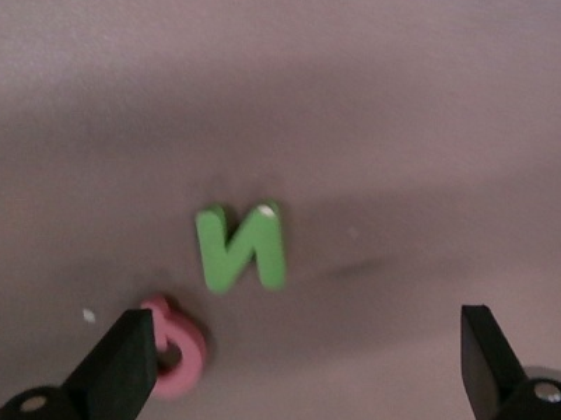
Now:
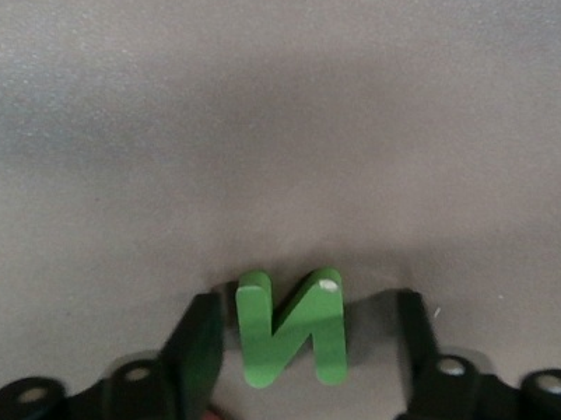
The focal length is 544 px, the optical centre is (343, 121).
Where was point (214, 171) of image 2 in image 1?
[178, 128]
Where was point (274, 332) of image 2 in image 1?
[228, 250]
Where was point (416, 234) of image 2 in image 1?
[333, 173]
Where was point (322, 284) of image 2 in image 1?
[263, 212]
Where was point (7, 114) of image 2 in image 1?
[19, 88]
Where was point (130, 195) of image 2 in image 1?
[115, 148]
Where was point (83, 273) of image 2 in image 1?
[81, 210]
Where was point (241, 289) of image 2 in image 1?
[201, 216]
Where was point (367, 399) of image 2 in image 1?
[303, 303]
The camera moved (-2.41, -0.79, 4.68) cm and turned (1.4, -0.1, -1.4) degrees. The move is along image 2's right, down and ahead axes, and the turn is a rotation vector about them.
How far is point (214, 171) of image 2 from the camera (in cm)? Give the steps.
In image 1: (178, 128)
Lens distortion: small
Without the rotation = (178, 128) rotated by (-1.4, 0.1, 1.4) degrees = (179, 137)
Shift in x = 179 − 214 = -35 px
Pixels from centre = 179 − 343 = -164 px
Depth = (focal length × move right − pixels from centre × move ahead) / shift = (544 × (-2.41) − (-164) × 4.68) / (-35) = (-1311.04 − (-767.52)) / (-35) = -543.52 / (-35) = 15.5 cm
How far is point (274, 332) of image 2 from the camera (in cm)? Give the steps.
In image 1: (228, 250)
Lens distortion: small
Without the rotation = (228, 250) rotated by (-1.4, 0.1, 1.4) degrees = (225, 261)
Shift in y = 261 − 332 = -71 px
Pixels from centre = 261 − 121 = 140 px
Depth = (focal length × move down − pixels from centre × move ahead) / shift = (544 × (-0.79) − 140 × 4.68) / (-71) = (-429.76 − 655.2) / (-71) = -1084.96 / (-71) = 15.3 cm
